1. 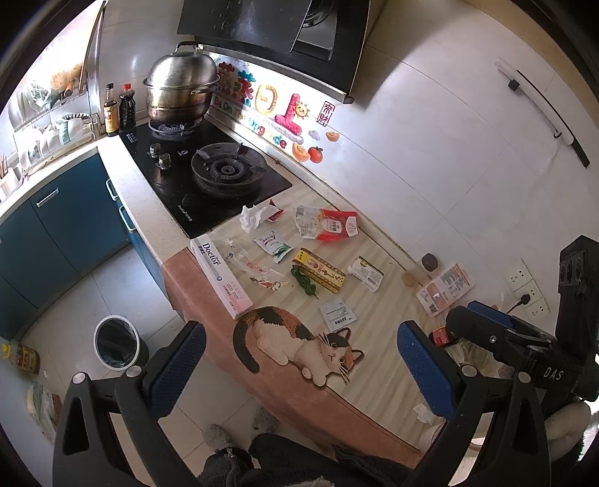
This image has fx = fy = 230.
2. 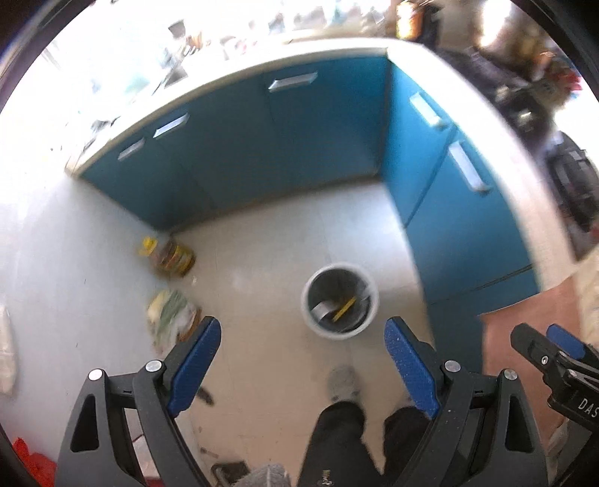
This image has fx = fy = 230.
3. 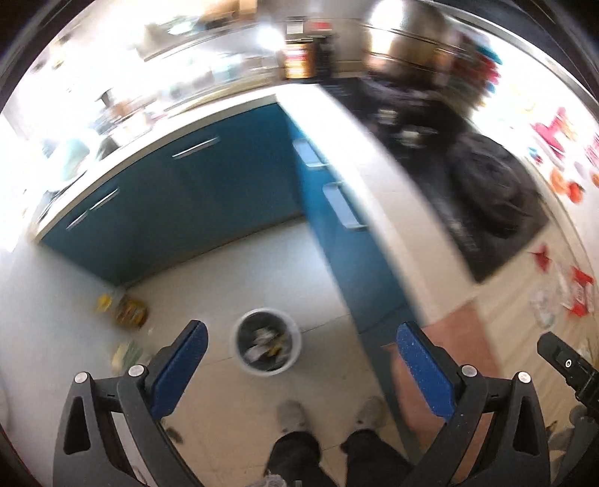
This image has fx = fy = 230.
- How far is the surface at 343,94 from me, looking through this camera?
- 523 millimetres
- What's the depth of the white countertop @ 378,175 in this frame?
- 377 millimetres
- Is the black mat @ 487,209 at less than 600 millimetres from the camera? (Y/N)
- Y
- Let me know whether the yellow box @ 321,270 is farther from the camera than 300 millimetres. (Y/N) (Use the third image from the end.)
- Y
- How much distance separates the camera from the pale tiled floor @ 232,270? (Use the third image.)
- 1163 millimetres
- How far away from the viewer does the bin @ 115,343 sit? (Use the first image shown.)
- 742 millimetres
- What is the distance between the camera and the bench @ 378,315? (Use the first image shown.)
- 559 millimetres
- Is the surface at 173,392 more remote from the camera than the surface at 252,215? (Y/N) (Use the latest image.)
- N
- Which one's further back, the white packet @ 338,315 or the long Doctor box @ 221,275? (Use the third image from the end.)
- The white packet
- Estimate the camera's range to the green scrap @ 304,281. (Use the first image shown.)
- 537 millimetres
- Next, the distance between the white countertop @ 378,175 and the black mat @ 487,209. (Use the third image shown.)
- 233 millimetres
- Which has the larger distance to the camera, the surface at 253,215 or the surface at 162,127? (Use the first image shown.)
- The surface at 162,127
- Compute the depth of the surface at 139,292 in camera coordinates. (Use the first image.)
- 1056 millimetres
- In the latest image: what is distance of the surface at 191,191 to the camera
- 766 millimetres
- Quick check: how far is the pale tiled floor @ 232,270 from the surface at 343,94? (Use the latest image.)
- 962 millimetres
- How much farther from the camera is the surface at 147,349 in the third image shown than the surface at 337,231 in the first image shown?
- 320 millimetres
